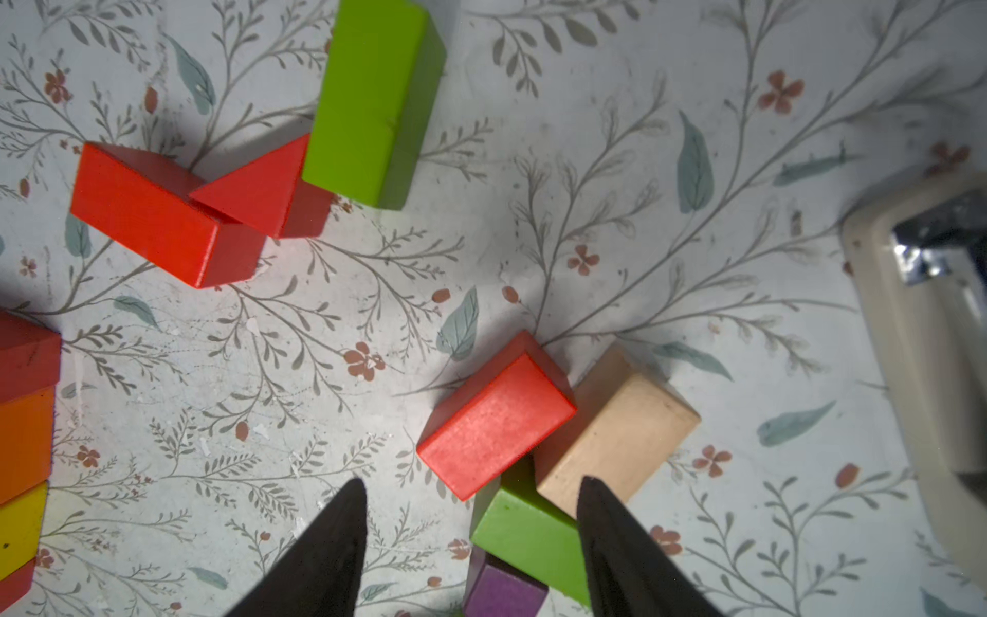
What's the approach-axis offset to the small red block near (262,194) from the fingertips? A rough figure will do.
7cm
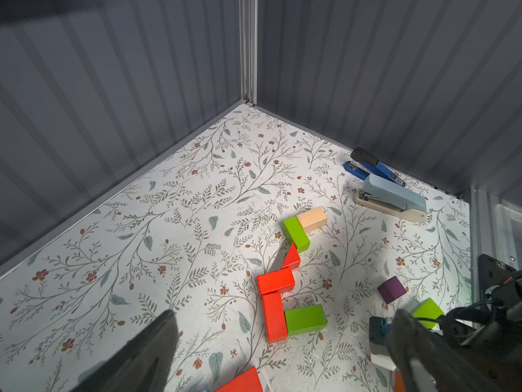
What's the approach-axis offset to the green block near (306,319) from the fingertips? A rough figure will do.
15cm
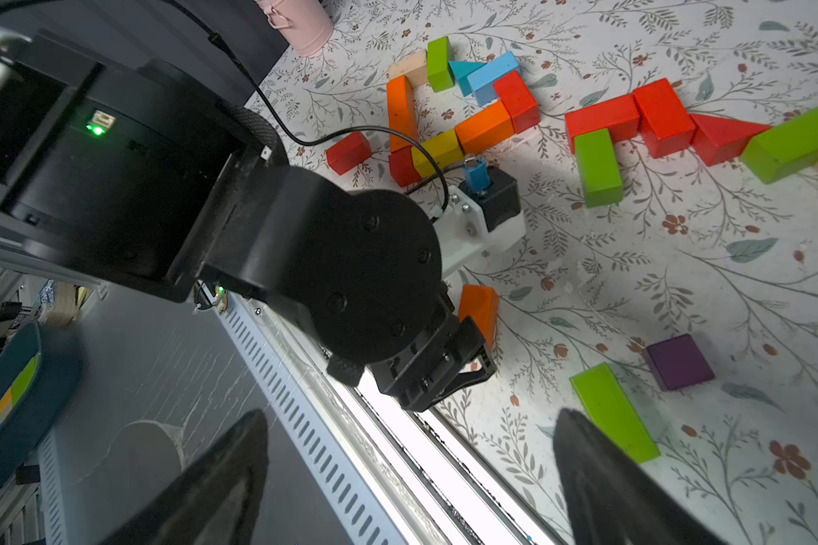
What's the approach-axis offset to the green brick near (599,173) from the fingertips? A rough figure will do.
24cm
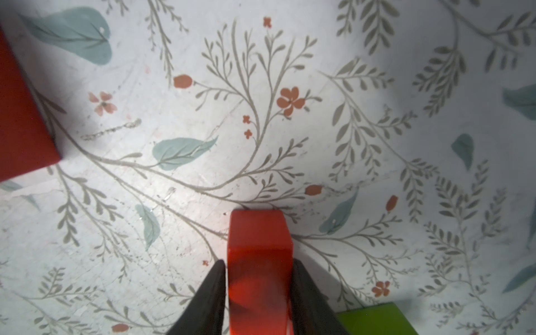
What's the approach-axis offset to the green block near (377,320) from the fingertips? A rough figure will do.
1cm
